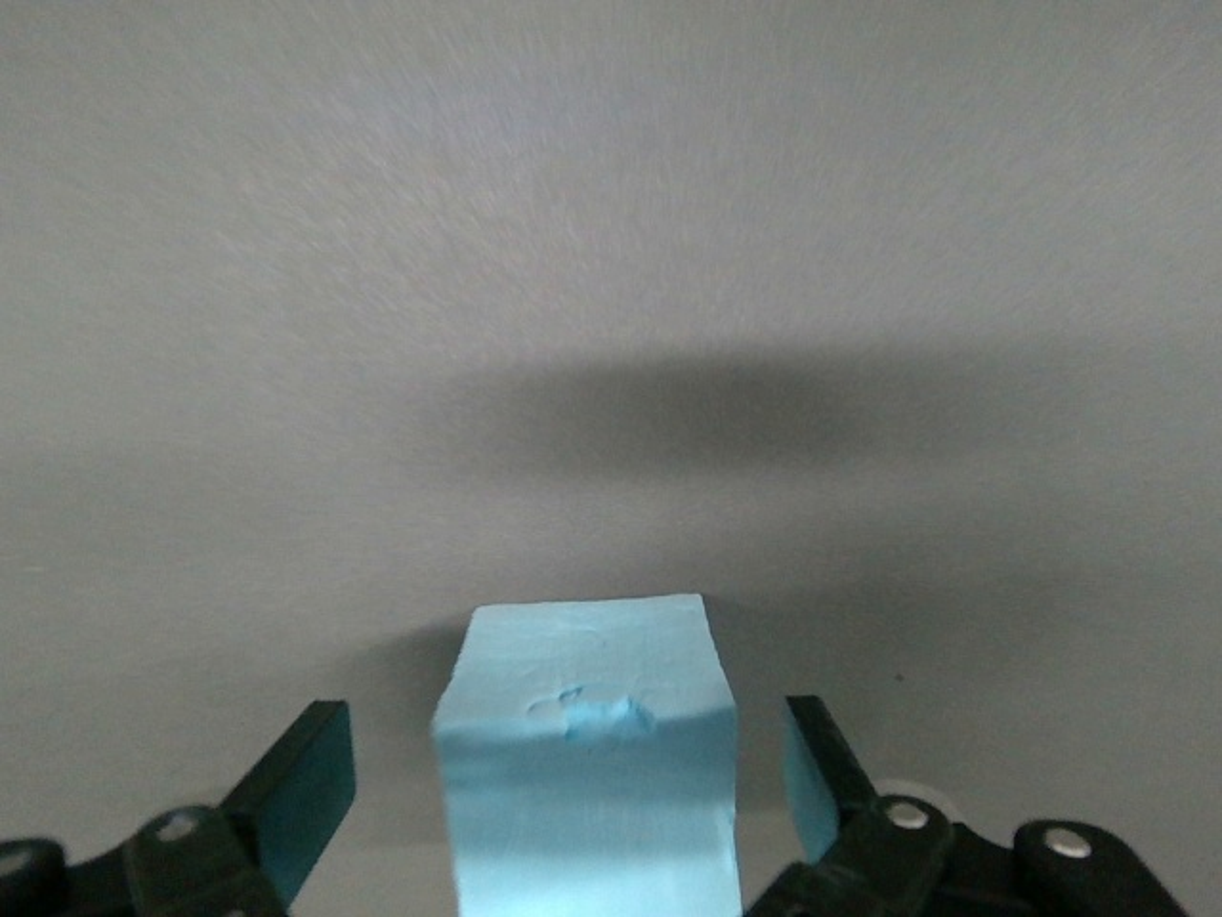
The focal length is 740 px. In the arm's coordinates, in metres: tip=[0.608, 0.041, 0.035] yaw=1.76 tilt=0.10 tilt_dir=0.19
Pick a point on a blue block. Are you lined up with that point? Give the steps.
Blue block: pixel (583, 725)
Spot straight below the gripper: (570, 746)
Offset right in the picture ≈ 0.004 m
Offset up in the picture ≈ 0.017 m
Picture right, in the arm's axes = (cos(yaw), sin(yaw)) = (cos(1.76), sin(1.76)) = (-0.188, 0.982)
Picture up, in the arm's axes = (-sin(yaw), cos(yaw)) = (-0.982, -0.188)
Move = offset right · picture right + offset up · picture up = 0.004 · (-0.188, 0.982) + 0.017 · (-0.982, -0.188) = (-0.017, 0.001) m
Goal = tip + move = (0.608, 0.041) + (-0.017, 0.001) = (0.591, 0.042) m
Length of the move = √((-0.017)² + 0.001²) = 0.017 m
Lined up (within 0.02 m)? 0.017 < 0.02, so yes
